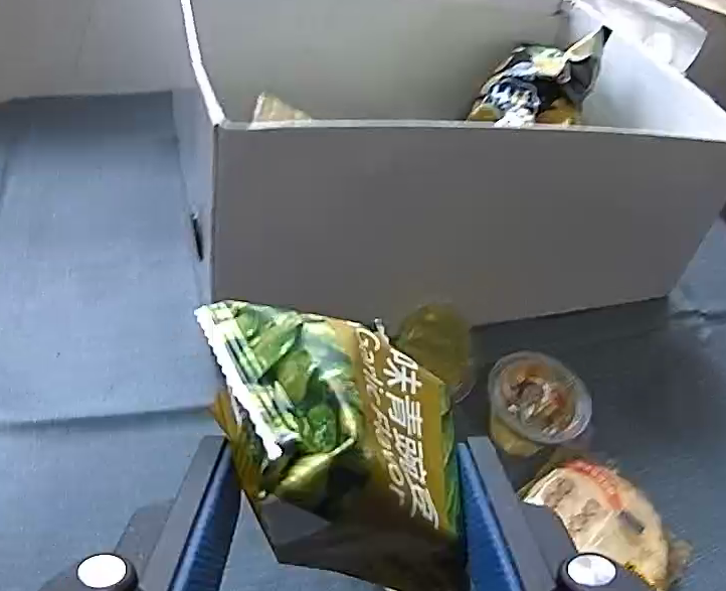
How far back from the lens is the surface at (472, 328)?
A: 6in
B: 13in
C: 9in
B
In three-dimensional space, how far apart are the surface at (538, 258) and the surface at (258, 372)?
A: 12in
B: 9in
B
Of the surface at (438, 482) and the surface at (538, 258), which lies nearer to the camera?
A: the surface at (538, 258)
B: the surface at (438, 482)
B
